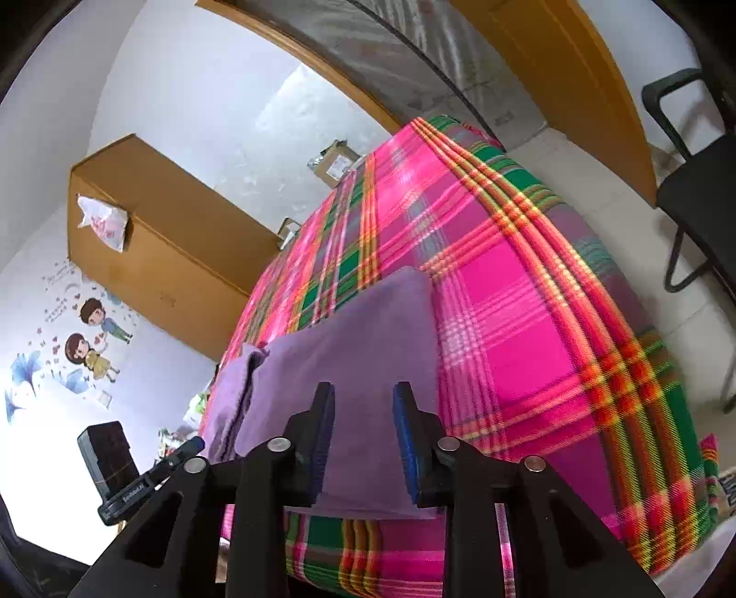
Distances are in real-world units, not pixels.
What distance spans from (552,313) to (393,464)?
109 mm

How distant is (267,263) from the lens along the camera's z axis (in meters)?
1.55

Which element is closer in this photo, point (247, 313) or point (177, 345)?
point (247, 313)

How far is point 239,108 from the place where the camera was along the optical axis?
110.0cm

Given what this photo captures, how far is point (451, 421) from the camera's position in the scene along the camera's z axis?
5.19 inches

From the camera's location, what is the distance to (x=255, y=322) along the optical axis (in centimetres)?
59.3

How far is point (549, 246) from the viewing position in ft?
0.44

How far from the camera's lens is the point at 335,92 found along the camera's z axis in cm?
106.7

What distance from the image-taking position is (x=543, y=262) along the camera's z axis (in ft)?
0.44

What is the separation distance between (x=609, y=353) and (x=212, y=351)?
2.01 meters

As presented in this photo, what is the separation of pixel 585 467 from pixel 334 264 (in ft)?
1.20

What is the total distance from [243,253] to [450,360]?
1530 mm

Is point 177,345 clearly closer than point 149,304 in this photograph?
No

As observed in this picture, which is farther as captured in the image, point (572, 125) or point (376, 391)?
point (572, 125)

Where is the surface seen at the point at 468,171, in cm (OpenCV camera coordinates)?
(10.0, -14.2, 24.2)

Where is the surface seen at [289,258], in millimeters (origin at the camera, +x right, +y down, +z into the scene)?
(-191, -140, 674)

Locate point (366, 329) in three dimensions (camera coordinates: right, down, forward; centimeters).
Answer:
(0.0, 1.0, 20.3)

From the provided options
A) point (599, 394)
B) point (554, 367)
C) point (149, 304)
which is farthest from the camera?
point (149, 304)

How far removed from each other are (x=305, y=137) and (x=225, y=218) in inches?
25.78

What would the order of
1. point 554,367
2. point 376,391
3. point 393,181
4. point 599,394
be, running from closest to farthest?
1. point 599,394
2. point 554,367
3. point 376,391
4. point 393,181

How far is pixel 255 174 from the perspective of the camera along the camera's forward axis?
141.0 cm

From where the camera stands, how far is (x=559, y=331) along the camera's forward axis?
0.11m

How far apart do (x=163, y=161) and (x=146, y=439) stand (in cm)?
170.4
